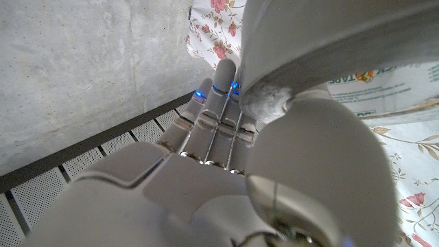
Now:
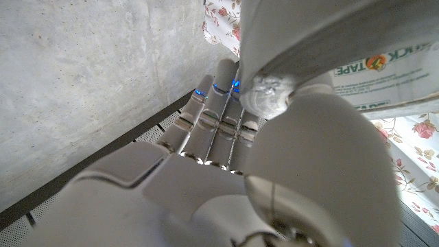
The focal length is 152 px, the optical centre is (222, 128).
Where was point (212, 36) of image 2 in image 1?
[195, 50]
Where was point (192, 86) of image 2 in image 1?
[172, 96]
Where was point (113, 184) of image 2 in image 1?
on the gripper
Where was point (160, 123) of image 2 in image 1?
[133, 130]
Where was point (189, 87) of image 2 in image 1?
[169, 97]
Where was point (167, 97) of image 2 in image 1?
[143, 103]
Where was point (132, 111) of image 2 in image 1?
[101, 114]
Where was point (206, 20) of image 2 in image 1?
[189, 34]
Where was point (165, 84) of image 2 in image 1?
[143, 90]
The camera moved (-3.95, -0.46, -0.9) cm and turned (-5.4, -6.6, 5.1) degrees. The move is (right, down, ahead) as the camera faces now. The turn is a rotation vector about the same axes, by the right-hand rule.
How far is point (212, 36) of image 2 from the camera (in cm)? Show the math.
Match in image 1: (195, 50)
Lens distortion: small, but non-square pixels can throw off triangulation
Estimated depth ≈ 77.1 cm
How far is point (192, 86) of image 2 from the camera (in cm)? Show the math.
Match in image 1: (172, 96)
Lens distortion: small
Without the rotation = (172, 96) rotated by (5.4, 6.6, -5.1) degrees = (187, 86)
Parallax in x = 187 − 192 = -5 px, too small to triangulate
Estimated depth ≈ 138.2 cm
